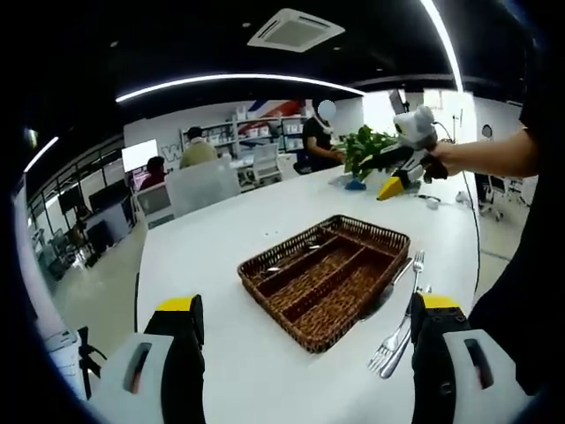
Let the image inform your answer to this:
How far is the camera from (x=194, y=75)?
264.3 centimetres

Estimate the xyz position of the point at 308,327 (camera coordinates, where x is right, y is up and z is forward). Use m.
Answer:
(0.015, -0.191, 0.284)

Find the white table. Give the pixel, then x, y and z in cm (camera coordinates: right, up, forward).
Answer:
[221, 256], at (-23.7, -11.8, 51.8)

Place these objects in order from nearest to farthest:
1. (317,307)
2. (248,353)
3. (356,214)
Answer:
(248,353) < (317,307) < (356,214)

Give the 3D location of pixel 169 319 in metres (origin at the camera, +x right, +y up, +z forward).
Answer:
(-0.067, -0.052, 0.067)

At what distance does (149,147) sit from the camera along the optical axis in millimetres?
1960

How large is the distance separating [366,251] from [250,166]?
283.6cm

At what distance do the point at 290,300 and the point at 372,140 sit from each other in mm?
741

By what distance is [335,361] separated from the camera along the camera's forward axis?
8.63 inches

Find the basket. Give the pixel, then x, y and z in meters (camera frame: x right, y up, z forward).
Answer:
(325, 279), at (0.048, -0.118, 0.339)

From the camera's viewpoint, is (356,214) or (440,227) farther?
(356,214)

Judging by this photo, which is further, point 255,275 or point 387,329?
point 255,275

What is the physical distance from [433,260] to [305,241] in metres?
0.355

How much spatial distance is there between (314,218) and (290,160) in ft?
8.955

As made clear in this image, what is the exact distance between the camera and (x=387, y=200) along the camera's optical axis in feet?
2.543

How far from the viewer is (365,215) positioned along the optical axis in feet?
2.156

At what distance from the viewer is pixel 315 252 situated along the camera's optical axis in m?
0.439

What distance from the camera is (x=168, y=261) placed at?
50.8cm

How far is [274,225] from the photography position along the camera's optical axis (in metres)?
0.671
